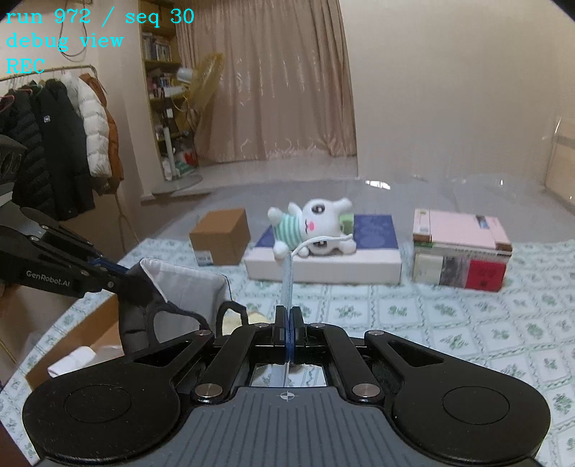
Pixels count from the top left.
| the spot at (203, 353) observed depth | 8.0 centimetres |
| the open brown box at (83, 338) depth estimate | 44.8 centimetres |
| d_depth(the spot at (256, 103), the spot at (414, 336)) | 152.7 centimetres |
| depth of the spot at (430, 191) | 105.8 centimetres |
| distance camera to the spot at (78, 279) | 14.1 centimetres |
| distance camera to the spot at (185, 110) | 173.1 centimetres |
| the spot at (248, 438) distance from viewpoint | 4.2 centimetres |
